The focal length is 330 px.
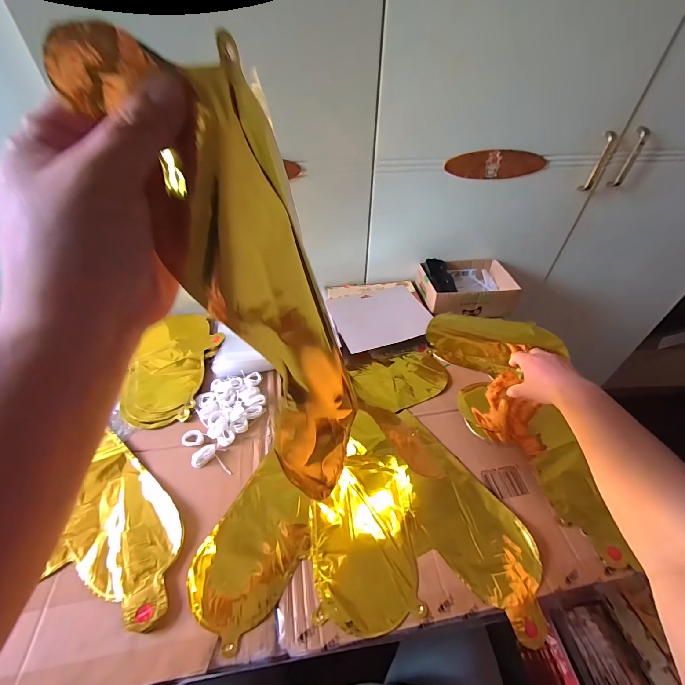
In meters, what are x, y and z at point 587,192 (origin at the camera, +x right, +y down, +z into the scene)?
(0.504, -0.309, 0.672)

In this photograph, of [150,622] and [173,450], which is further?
[173,450]

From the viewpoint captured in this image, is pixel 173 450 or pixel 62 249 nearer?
pixel 62 249

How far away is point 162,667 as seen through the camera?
0.33 m

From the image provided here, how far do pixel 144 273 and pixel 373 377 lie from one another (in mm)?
464

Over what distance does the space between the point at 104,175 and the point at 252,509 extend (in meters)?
0.41

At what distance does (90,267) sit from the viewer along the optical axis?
0.13m

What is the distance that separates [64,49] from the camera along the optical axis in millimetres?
129

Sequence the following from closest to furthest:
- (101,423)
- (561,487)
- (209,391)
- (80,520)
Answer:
(101,423)
(80,520)
(561,487)
(209,391)

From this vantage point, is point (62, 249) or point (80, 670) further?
point (80, 670)

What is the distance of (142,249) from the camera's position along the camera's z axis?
0.15 m

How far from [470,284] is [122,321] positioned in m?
0.73

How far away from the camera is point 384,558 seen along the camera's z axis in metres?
0.40

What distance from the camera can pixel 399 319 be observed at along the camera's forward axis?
0.69 meters

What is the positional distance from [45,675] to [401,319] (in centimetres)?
67.2

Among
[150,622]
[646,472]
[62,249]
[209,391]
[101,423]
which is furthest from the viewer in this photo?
[209,391]

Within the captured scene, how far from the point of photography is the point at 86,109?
145 millimetres

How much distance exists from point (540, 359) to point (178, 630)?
22.19 inches

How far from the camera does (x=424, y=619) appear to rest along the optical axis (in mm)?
359

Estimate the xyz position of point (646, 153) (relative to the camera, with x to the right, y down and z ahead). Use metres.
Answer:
(0.606, -0.377, 0.651)

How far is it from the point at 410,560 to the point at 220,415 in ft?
1.10

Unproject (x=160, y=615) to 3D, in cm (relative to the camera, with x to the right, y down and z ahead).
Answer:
(-19.5, 29.3, 35.0)

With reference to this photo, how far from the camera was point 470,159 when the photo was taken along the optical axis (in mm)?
605
